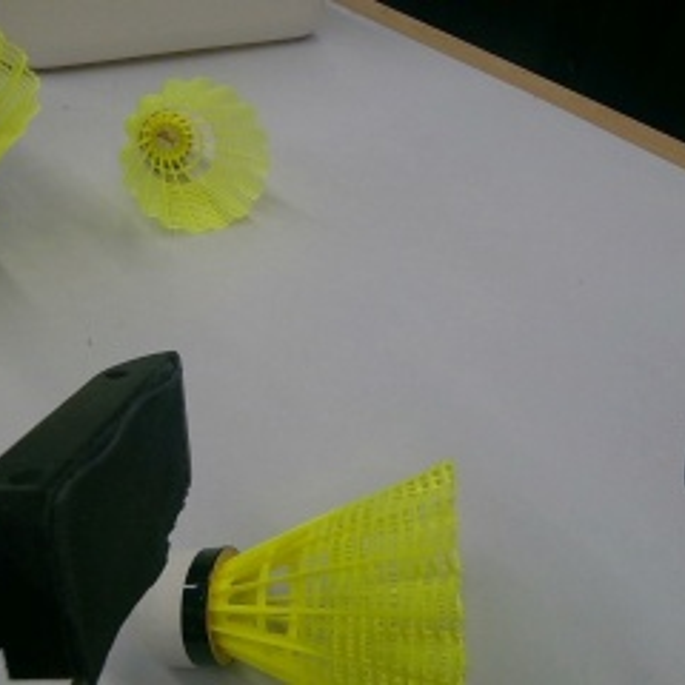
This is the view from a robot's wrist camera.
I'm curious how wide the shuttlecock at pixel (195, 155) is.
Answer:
About 6.1 centimetres
